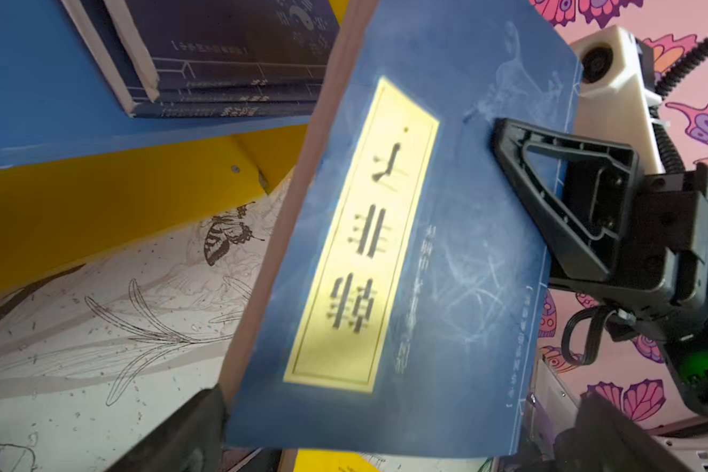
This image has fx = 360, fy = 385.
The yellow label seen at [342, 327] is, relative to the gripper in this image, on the left.
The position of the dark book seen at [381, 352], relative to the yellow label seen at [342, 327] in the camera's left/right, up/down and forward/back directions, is 1.1 cm to the right, 1.0 cm down and 0.8 cm forward.
